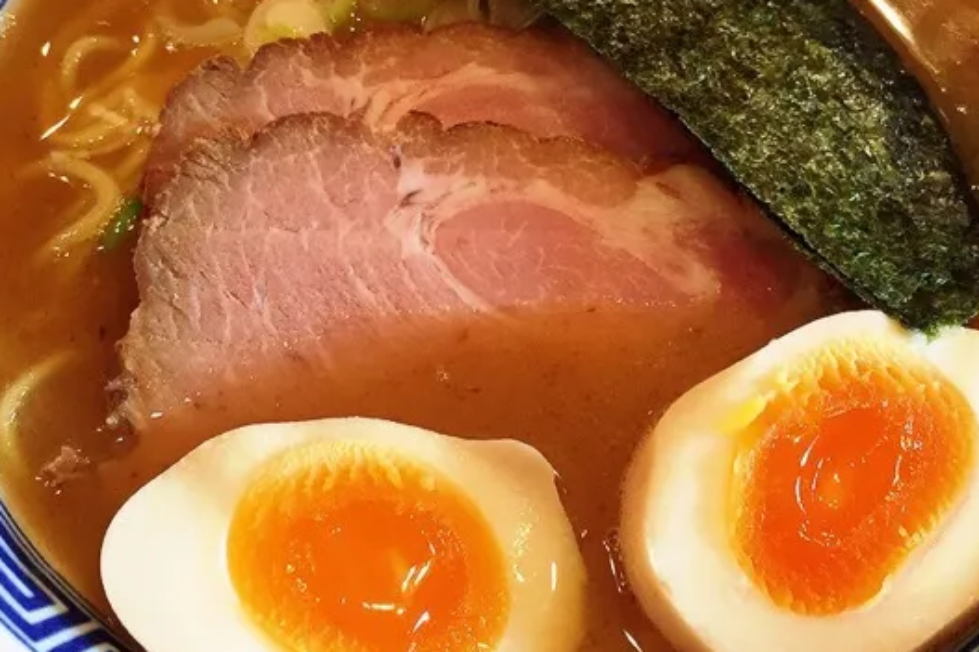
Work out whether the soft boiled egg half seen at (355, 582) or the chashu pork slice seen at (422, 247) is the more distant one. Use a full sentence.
Looking at the soft boiled egg half seen at (355, 582) and the chashu pork slice seen at (422, 247), the one further back is the chashu pork slice.
